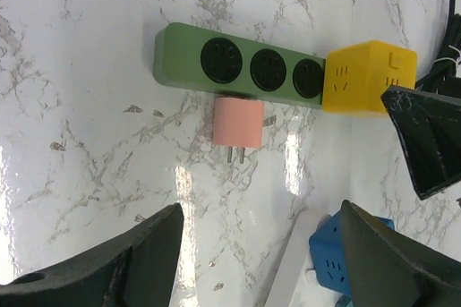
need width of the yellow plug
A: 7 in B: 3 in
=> B
